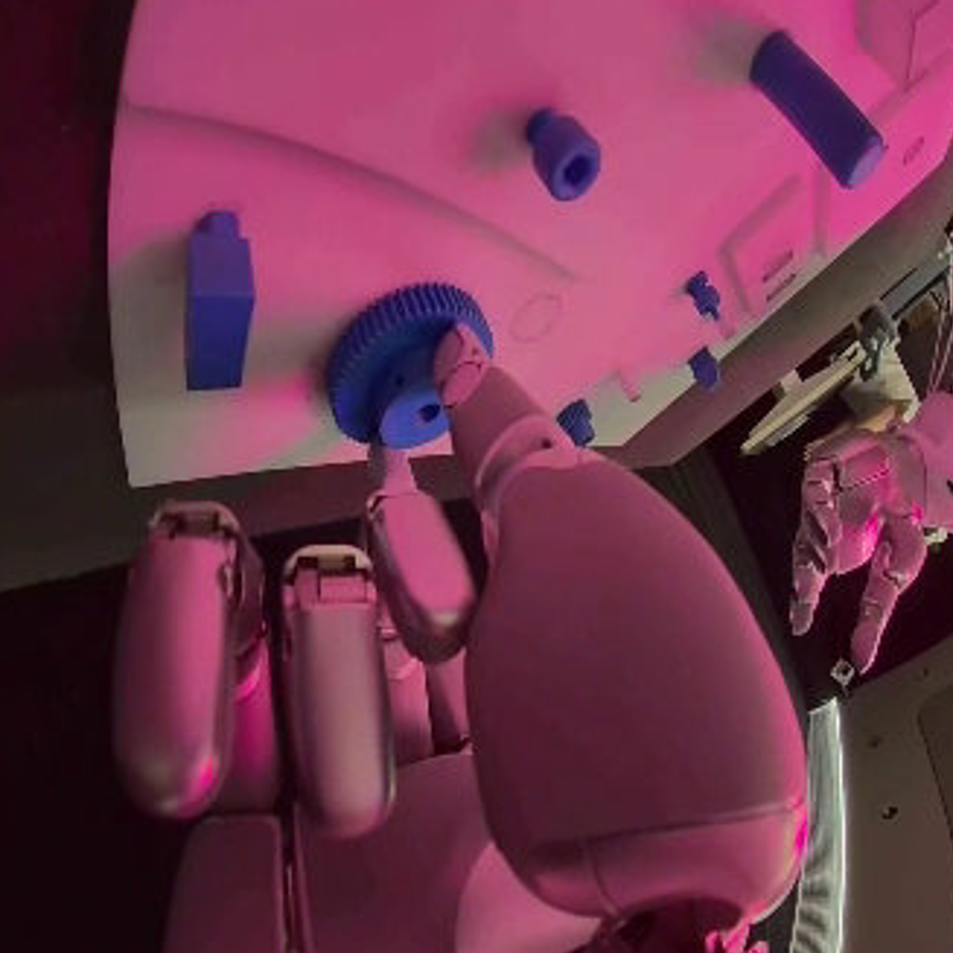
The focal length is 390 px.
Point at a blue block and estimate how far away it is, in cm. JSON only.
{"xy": [222, 298], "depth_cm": 5.5}
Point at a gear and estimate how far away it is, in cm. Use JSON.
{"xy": [409, 359], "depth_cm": 11.5}
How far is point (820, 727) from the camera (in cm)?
201.8
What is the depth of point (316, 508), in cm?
20.9
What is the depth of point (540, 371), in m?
0.191
